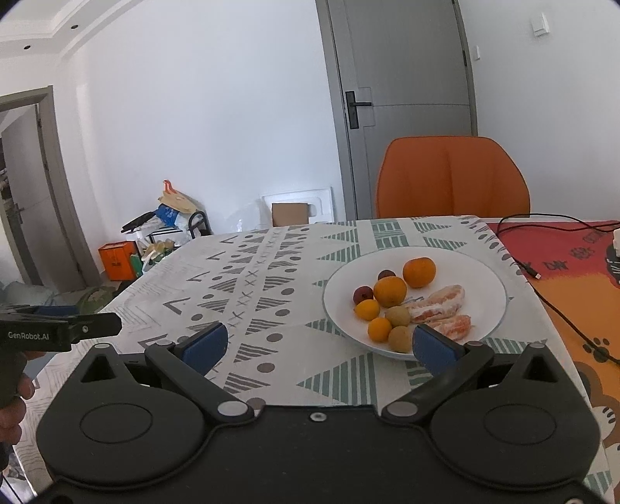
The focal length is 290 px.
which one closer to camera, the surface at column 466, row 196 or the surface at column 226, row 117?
The surface at column 466, row 196.
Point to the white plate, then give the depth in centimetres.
column 484, row 279, 30.9 centimeters
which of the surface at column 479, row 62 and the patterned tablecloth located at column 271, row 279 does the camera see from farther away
The surface at column 479, row 62.
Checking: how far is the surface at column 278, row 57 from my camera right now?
148.1 centimeters.
